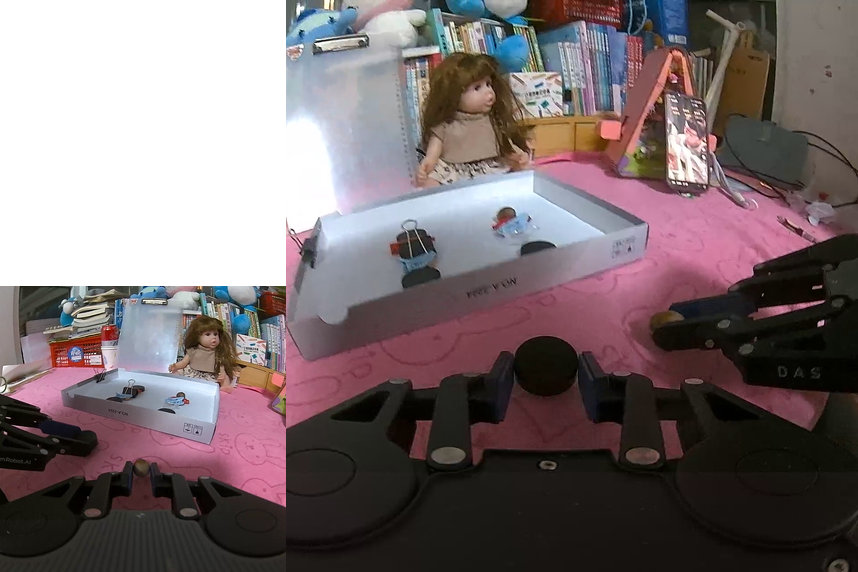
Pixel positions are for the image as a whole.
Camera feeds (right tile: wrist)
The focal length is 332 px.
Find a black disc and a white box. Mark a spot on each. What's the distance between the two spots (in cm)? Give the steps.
Black disc: pixel (546, 364), depth ≈ 15.9 cm
White box: pixel (465, 288), depth ≈ 22.0 cm
Difference across the image ≈ 6.5 cm
Depth difference = 22.0 - 15.9 = 6.1 cm
Distance = sqrt(difference across the image^2 + depth difference^2) = sqrt(6.5^2 + 6.1^2) = 8.9 cm
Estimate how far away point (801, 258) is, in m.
0.165
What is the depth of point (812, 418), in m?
0.145
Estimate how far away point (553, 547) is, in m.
0.038
